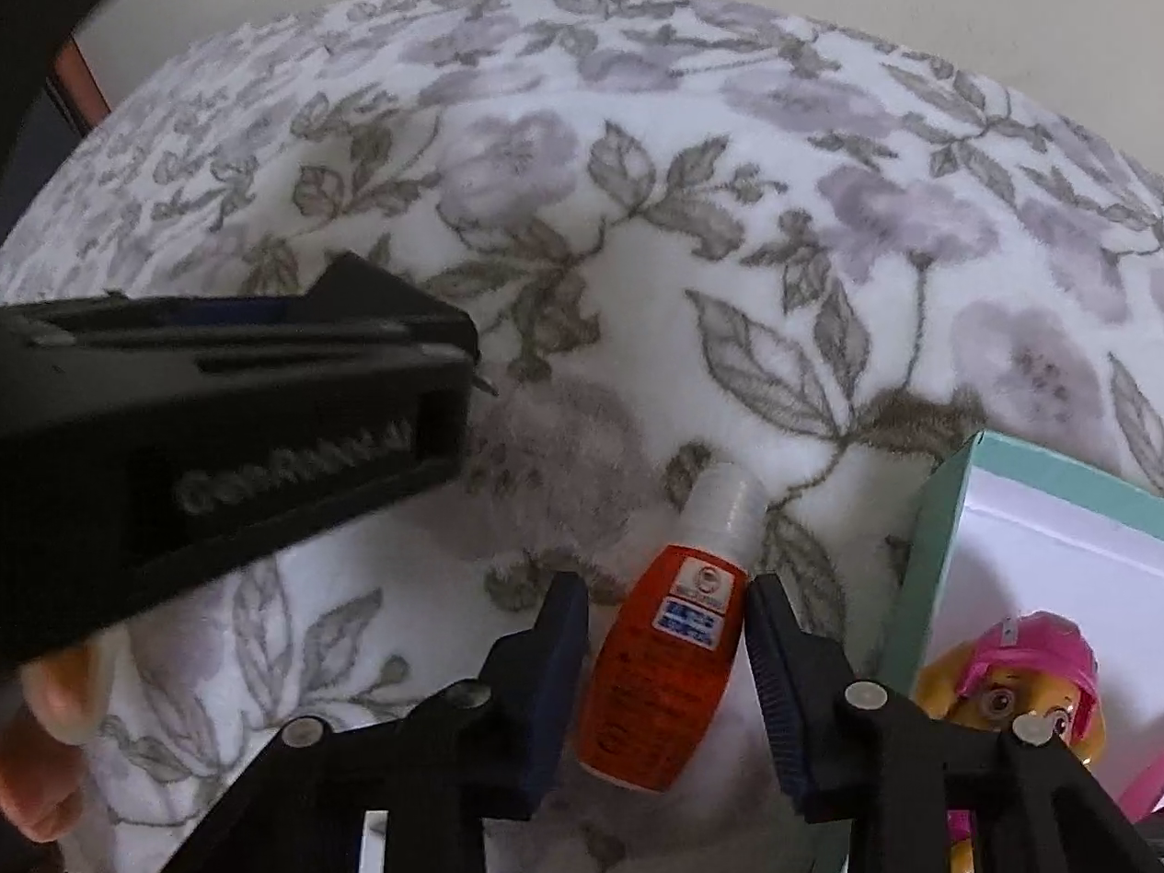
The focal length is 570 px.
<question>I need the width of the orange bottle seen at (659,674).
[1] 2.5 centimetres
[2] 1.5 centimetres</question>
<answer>[1] 2.5 centimetres</answer>
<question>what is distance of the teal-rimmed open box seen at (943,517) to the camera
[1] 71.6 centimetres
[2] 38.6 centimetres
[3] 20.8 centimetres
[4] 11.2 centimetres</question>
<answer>[4] 11.2 centimetres</answer>
